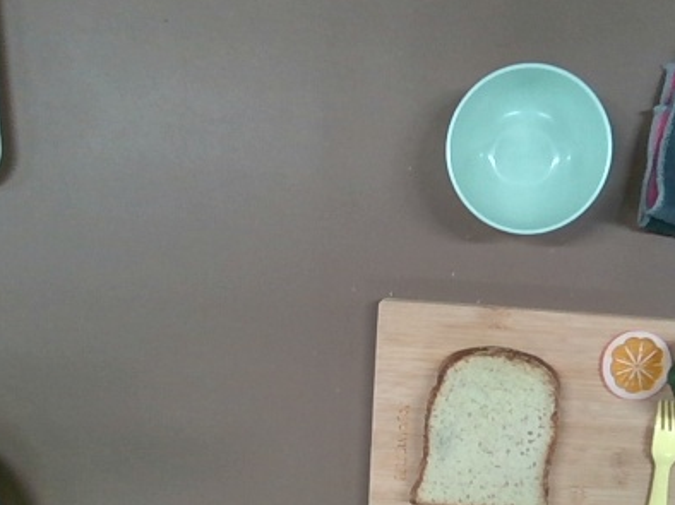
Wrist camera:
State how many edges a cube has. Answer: A cube has twelve edges.
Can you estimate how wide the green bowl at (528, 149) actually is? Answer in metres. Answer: The green bowl at (528, 149): about 0.120 m.
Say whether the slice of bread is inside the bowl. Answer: No, it's on the wooden board.
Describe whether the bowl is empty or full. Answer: The bowl is empty.
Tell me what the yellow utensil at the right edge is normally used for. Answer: It is a fork, normally used for picking up and eating food.
